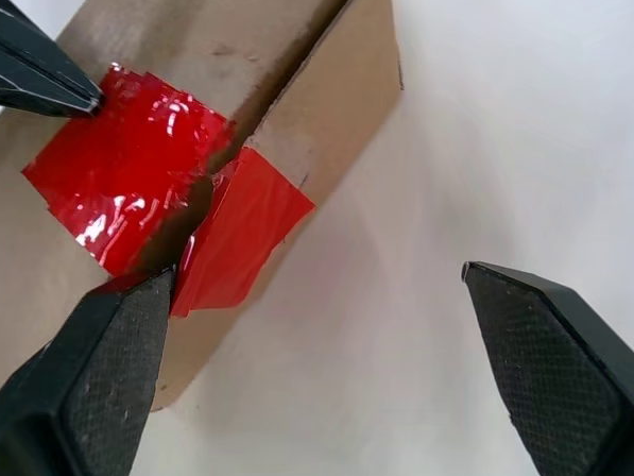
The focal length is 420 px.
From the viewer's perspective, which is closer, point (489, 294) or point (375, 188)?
point (489, 294)

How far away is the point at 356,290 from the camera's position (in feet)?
0.475

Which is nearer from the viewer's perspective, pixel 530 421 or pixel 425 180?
pixel 530 421

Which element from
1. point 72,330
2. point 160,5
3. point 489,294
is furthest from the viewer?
point 160,5

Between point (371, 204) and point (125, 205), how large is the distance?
0.084m

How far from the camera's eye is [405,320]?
0.136m

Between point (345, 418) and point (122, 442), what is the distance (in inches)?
3.31

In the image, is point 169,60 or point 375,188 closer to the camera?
point 169,60

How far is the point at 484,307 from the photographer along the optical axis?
96 millimetres

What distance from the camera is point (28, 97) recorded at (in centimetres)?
10.9

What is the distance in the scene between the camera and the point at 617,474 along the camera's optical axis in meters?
0.059

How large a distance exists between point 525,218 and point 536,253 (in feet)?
0.039

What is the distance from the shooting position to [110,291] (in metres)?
0.074

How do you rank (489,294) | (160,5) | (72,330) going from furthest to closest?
(160,5)
(489,294)
(72,330)

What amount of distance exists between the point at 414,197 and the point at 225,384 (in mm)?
97

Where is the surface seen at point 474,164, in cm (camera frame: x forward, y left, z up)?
(14.4, -5.4, 2.5)

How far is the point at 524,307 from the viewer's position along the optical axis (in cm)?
7.9

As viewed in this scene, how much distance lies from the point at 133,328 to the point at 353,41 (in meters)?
0.086

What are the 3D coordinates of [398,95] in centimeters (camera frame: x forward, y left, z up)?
(15.4, -3.0, 5.3)

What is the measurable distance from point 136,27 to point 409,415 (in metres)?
0.144

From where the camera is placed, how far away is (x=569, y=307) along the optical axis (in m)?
0.071

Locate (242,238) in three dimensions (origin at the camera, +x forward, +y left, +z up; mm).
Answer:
(108, 19, 0)

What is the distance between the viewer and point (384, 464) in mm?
127
